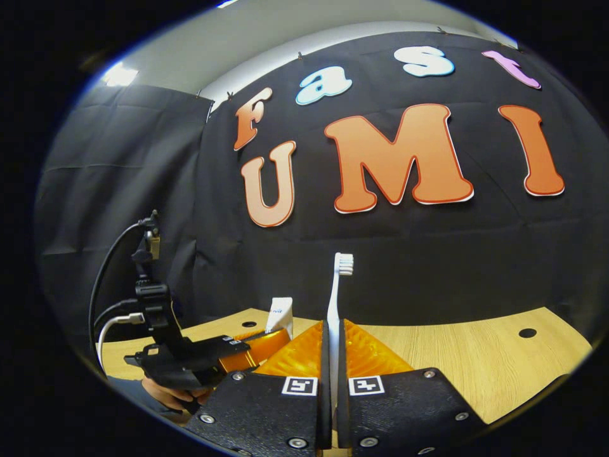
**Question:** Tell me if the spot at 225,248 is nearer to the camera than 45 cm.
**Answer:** no

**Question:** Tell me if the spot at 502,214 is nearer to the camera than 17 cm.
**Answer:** no

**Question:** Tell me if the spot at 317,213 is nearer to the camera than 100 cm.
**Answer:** yes

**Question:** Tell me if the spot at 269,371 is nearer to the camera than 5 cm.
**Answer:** no

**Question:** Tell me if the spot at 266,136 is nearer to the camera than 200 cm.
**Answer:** yes

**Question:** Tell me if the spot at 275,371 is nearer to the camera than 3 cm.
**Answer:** no

